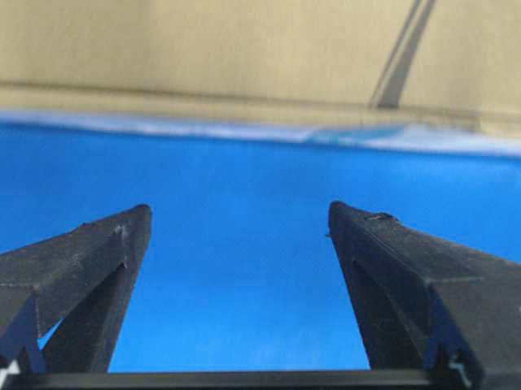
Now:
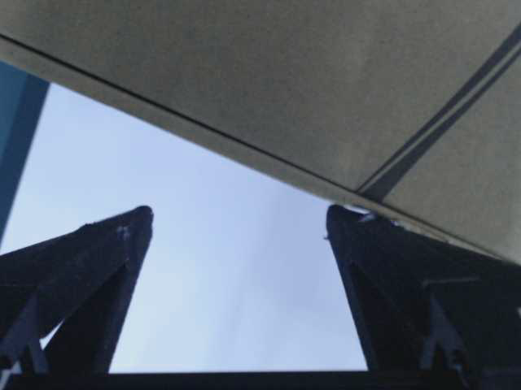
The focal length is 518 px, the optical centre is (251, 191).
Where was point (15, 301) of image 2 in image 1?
on the gripper
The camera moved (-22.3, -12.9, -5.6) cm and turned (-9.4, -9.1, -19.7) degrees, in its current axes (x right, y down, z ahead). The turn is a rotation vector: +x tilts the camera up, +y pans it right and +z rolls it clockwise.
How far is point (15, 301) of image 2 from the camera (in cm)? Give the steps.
Same point in image 1: it moves with the camera, so can't triangulate
Depth by eye ≈ 8.6 cm
